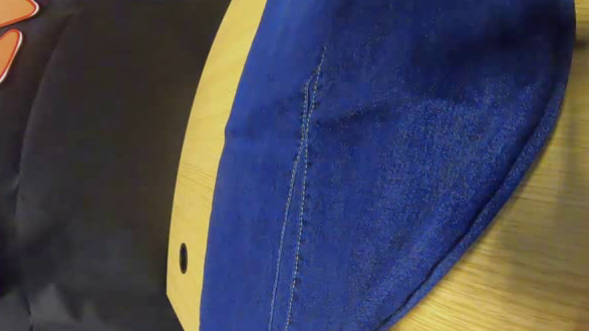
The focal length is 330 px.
the spot at <530, 14> camera distance (mm) = 91
Distance (the spot at <530, 14>, the spot at <293, 226>) (mm) = 186
the spot at <495, 235> distance from viewpoint (mm) = 101
excess range of the spot at <246, 245> relative to the spot at <369, 166> (mm) = 107
far object the spot at <293, 226> vs the spot at <518, 315> = spot at <293, 226>
the spot at <345, 249> depth value (mm) = 156
the spot at <495, 235> distance from the spot at <246, 245> (mm) = 202
